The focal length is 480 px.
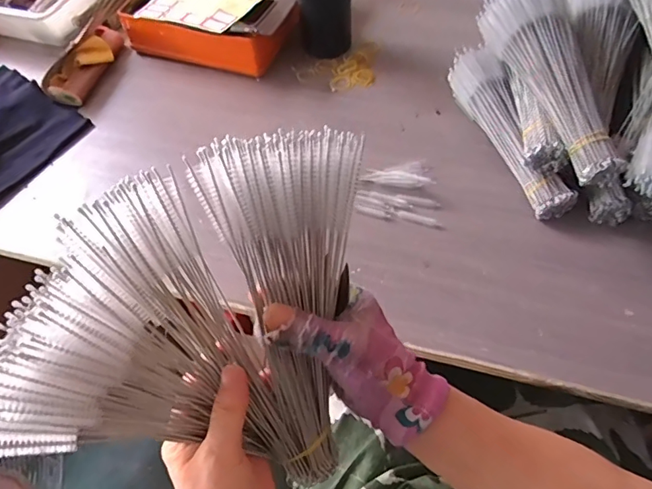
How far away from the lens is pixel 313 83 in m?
0.755

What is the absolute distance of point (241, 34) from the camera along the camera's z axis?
0.708 meters

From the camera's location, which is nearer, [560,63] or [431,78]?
[560,63]

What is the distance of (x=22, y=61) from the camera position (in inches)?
33.60

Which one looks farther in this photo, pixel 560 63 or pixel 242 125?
pixel 242 125

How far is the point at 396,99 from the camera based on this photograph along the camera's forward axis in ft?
2.403

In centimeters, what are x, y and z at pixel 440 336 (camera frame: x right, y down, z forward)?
(12.4, 10.1, 52.0)

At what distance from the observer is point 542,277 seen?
568 mm

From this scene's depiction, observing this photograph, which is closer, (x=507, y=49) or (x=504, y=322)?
(x=504, y=322)

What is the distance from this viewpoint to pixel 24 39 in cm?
86.3

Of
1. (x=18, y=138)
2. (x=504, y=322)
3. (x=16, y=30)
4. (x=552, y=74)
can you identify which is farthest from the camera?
(x=16, y=30)

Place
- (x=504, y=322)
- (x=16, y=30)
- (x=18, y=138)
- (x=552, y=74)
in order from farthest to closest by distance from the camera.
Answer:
(x=16, y=30), (x=18, y=138), (x=552, y=74), (x=504, y=322)

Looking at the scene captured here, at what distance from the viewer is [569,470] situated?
1.003ft

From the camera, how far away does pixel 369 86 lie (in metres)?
0.743

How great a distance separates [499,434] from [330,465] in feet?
0.402

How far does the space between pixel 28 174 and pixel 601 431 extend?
80.9 cm

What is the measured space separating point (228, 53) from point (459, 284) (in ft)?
1.568

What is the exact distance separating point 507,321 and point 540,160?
189 mm

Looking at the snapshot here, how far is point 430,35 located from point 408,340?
524 mm

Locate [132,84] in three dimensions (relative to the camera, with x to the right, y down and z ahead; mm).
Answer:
(-306, -249, 779)

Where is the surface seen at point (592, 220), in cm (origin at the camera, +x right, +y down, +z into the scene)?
(31.5, -2.7, 58.3)

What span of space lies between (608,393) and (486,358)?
0.119 metres

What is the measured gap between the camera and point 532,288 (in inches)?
21.99
